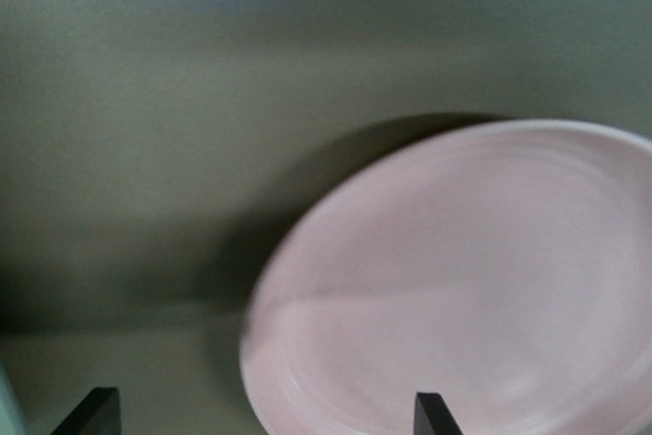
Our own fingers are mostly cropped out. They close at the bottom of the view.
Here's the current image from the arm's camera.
gripper line-up move for the pale pink plate near (x=511, y=269) (cm; positive means left and down) = (-10.0, -4.2)
depth of the pale pink plate near (x=511, y=269) (cm) = 21.1
